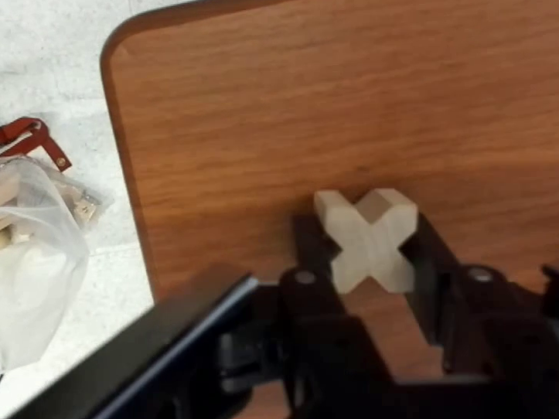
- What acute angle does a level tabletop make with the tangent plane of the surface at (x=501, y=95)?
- around 0 deg
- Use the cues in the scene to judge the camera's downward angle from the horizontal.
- around 77 deg
